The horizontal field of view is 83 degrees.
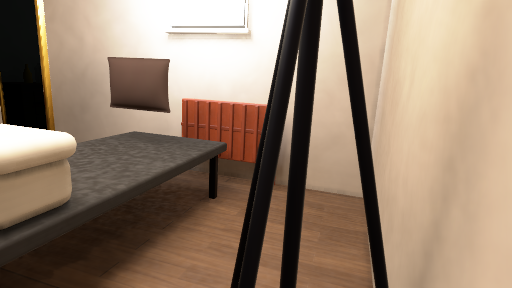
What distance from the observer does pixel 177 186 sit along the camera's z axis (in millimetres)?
2729

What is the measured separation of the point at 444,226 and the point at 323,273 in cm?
110.7

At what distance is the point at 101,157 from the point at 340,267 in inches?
64.16

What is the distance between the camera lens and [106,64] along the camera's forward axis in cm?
331.2

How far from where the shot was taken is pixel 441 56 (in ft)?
2.599

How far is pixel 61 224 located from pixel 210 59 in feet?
7.075

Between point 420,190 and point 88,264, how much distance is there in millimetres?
1627

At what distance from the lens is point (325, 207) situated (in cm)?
244.3

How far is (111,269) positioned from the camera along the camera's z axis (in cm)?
153.0

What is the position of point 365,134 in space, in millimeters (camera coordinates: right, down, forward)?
(272, -24, 725)

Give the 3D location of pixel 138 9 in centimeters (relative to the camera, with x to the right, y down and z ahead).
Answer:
(-122.9, -140.7, 305.7)

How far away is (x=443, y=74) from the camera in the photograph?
75.5cm

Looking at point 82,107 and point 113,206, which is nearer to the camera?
point 113,206

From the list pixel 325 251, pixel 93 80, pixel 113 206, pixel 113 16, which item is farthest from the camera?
pixel 93 80

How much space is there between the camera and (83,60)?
3402mm

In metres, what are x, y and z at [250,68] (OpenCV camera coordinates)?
(-0.053, -0.725, 2.805)

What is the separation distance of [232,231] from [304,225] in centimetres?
52.8

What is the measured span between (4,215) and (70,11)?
10.526ft

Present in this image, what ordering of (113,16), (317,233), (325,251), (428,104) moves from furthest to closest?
(113,16) > (317,233) > (325,251) > (428,104)

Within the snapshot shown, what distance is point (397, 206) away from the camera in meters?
1.136

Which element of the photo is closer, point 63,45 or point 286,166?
point 286,166

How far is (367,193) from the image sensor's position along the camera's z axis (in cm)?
76.1

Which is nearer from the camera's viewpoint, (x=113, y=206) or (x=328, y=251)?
(x=113, y=206)
